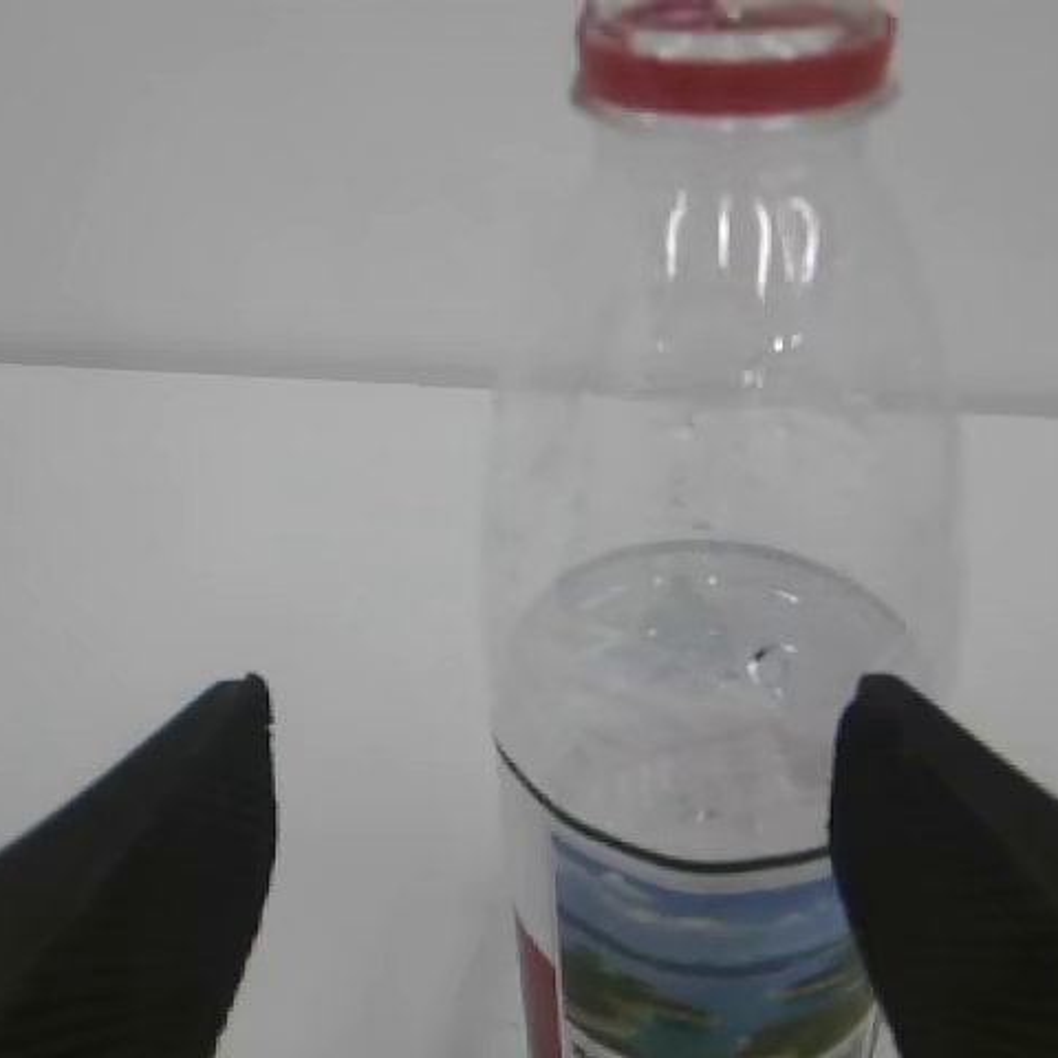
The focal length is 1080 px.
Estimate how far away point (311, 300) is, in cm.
48.1
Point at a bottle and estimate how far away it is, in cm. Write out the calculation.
Pixel: (724, 461)
Opposite edges: (488, 529), (955, 529)
Size in pixels = 955 - 488 = 467 px
Actual size ≈ 16.4 cm
Distance = focal length × actual size / size in pixels = 1080 × 16.4 / 467 = 37.9 cm
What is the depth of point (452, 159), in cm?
43.2
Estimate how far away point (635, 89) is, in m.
0.406
